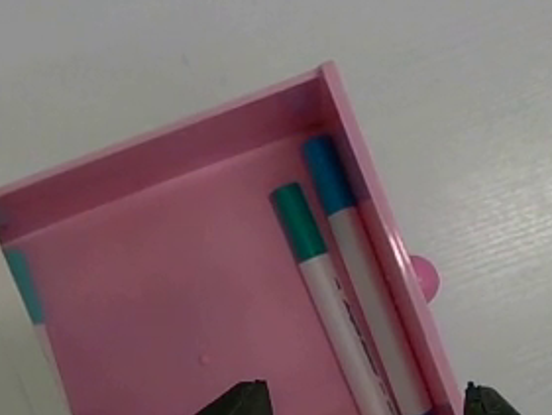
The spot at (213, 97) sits 405 mm from the camera.
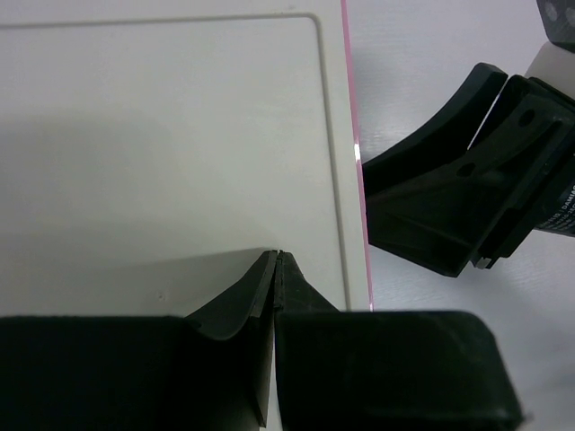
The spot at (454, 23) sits 324 mm from the camera.
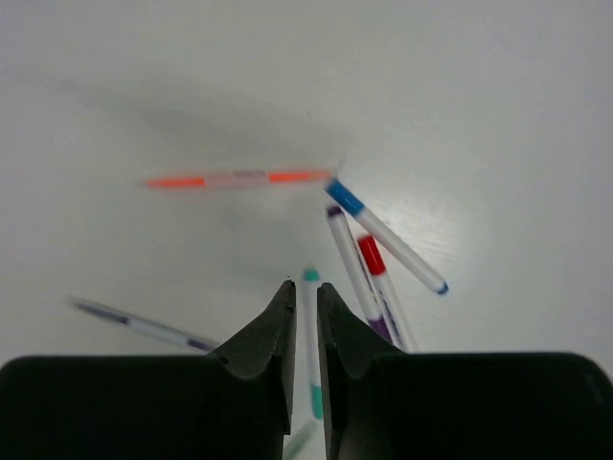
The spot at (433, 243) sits 299 mm from the camera.
